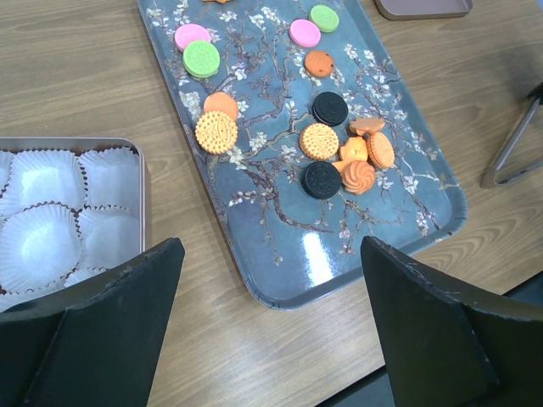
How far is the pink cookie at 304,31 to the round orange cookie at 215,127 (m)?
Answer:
around 0.206 m
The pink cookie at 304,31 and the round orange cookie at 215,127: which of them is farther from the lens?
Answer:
the pink cookie
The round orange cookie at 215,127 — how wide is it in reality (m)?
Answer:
around 0.048 m
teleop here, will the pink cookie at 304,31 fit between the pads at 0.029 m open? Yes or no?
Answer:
no
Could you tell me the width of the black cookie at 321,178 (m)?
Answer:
around 0.045 m
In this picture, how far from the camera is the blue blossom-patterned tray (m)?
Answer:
around 0.375 m
